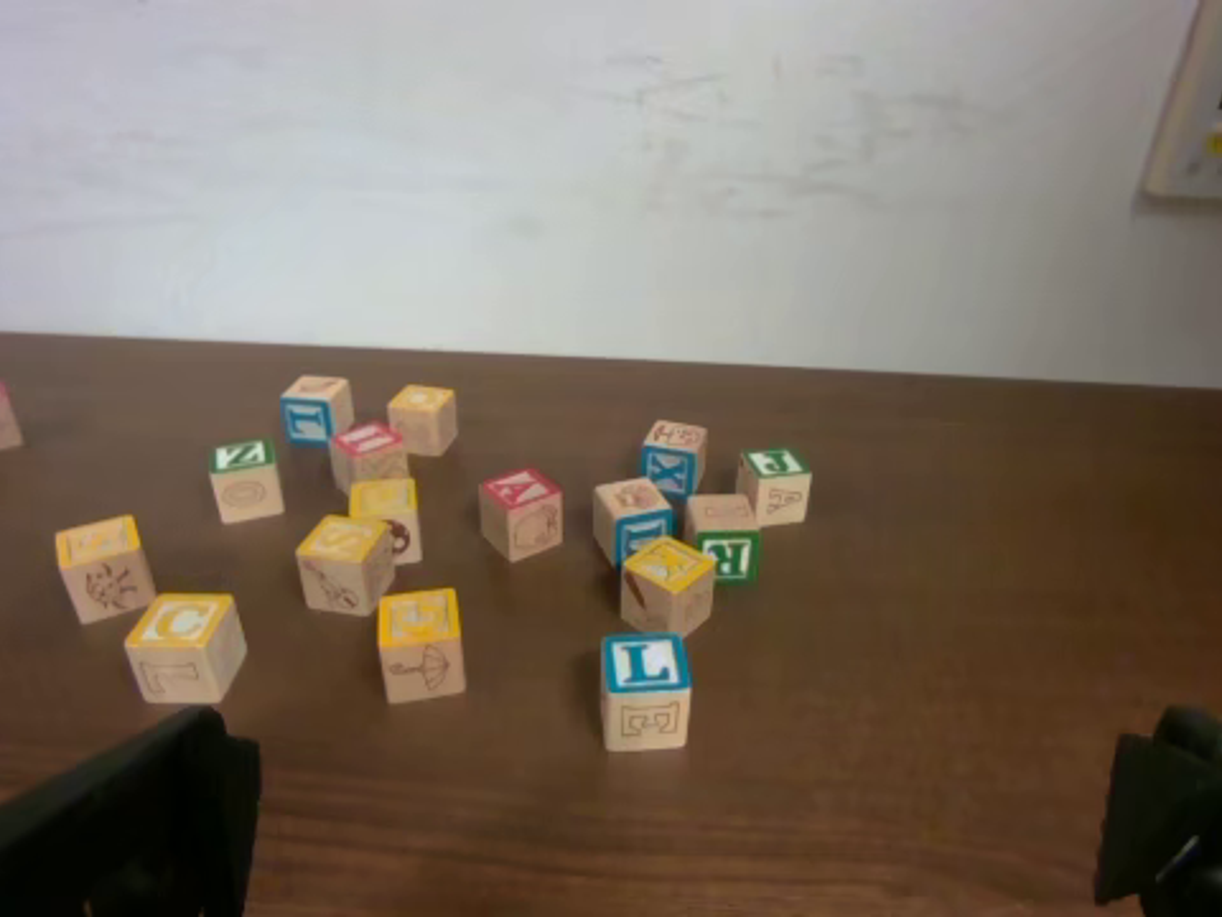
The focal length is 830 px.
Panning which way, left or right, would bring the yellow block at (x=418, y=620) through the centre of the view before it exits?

left

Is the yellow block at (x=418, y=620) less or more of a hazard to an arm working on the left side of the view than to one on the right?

more

